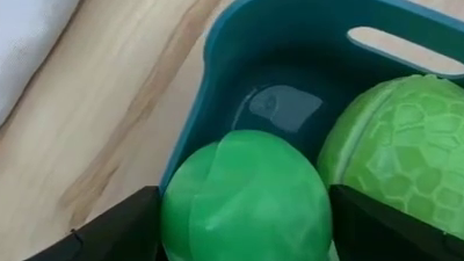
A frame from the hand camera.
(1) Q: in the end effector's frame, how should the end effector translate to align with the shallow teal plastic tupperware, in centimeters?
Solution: Right by 1.9cm, up by 3.1cm.
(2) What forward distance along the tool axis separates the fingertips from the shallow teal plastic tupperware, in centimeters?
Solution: 3.6cm.
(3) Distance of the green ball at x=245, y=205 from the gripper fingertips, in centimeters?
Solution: 3.0cm.
